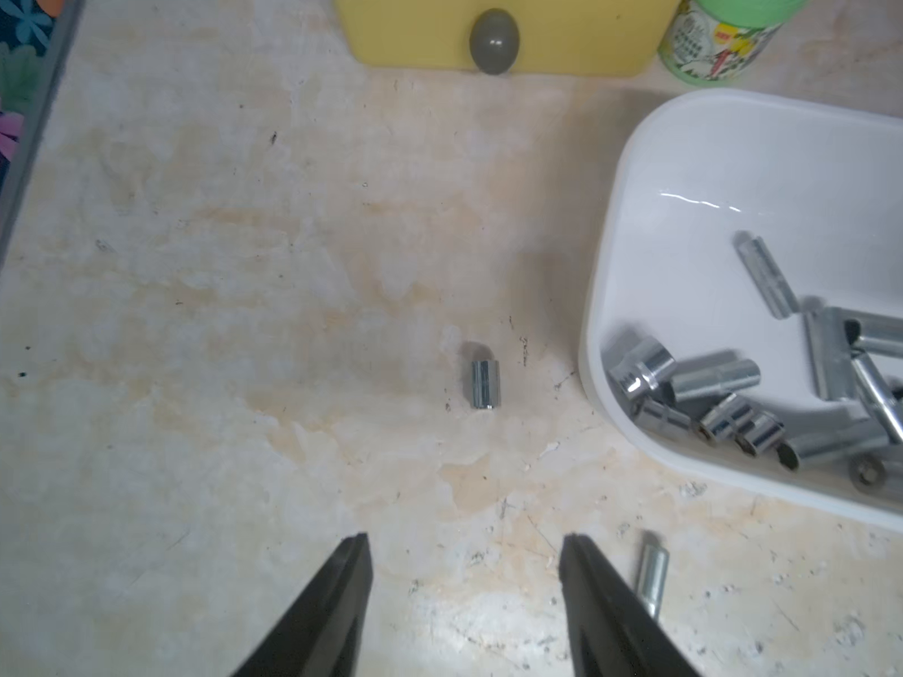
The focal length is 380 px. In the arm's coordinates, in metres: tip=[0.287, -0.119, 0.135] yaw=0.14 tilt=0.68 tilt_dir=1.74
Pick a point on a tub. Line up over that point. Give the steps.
Tub: at (770, 170)
Spot straight below the gripper: (479, 482)
Error right in the picture ≈ 0.160 m
Error up in the picture ≈ 0.157 m
Picture right, in the arm's axes = (cos(yaw), sin(yaw)) = (cos(0.14), sin(0.14)) = (0.990, 0.140)
Picture up, in the arm's axes = (-sin(yaw), cos(yaw)) = (-0.140, 0.990)
Move = error right * picture right + error up * picture up = 0.160 * (0.990, 0.140) + 0.157 * (-0.140, 0.990) = (0.136, 0.178) m
Goal = tip + move = (0.287, -0.119) + (0.136, 0.178) = (0.423, 0.059) m
Length of the move = sqrt(0.136^2 + 0.178^2) = 0.224 m
Already lined up (within 0.02 m)? 0.224 >= 0.02, so no
